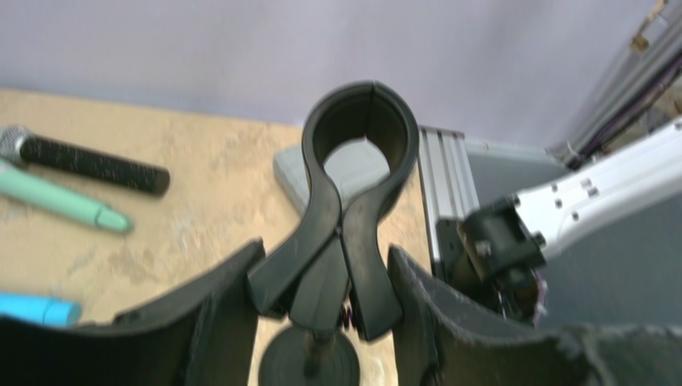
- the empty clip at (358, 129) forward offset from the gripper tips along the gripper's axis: 47 mm
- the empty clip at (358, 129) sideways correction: right by 14 mm
